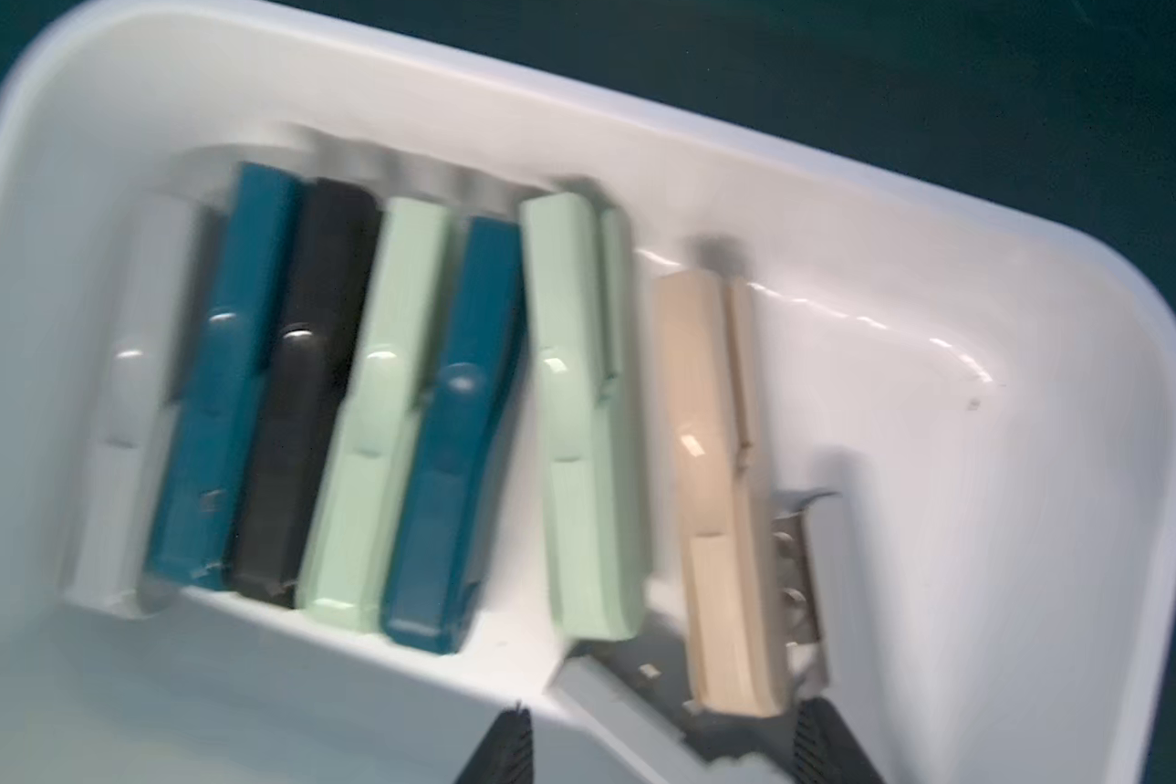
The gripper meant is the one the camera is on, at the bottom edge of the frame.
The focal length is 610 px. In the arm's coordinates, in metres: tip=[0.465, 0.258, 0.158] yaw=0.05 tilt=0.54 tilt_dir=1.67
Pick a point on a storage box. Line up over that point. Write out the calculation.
Storage box: pixel (190, 736)
Going straight down, the gripper lands at: (659, 594)
Error right in the picture ~ -0.169 m
Error up in the picture ~ -0.049 m
Picture right, in the arm's axes = (cos(yaw), sin(yaw)) = (cos(0.05), sin(0.05)) = (0.999, 0.050)
Picture up, in the arm's axes = (-sin(yaw), cos(yaw)) = (-0.050, 0.999)
Move = error right * picture right + error up * picture up = -0.169 * (0.999, 0.050) + (-0.049) * (-0.050, 0.999) = (-0.166, -0.057) m
New position = tip + move = (0.465, 0.258) + (-0.166, -0.057) = (0.299, 0.201) m
Length of the move = sqrt((-0.166)**2 + (-0.057)**2) = 0.176 m
Already lined up (within 0.02 m)? 0.176 >= 0.02, so no
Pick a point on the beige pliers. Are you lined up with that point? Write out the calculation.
Beige pliers: pixel (720, 491)
Going straight down, the gripper lands at: (659, 594)
Error right in the picture ~ 0.020 m
Error up in the picture ~ 0.035 m
Picture right, in the arm's axes = (cos(yaw), sin(yaw)) = (cos(0.05), sin(0.05)) = (0.999, 0.050)
Picture up, in the arm's axes = (-sin(yaw), cos(yaw)) = (-0.050, 0.999)
Move = error right * picture right + error up * picture up = 0.020 * (0.999, 0.050) + 0.035 * (-0.050, 0.999) = (0.018, 0.036) m
New position = tip + move = (0.465, 0.258) + (0.018, 0.036) = (0.483, 0.294) m
Length of the move = sqrt(0.018**2 + 0.036**2) = 0.040 m
Lined up (within 0.02 m)? 0.040 >= 0.02, so no
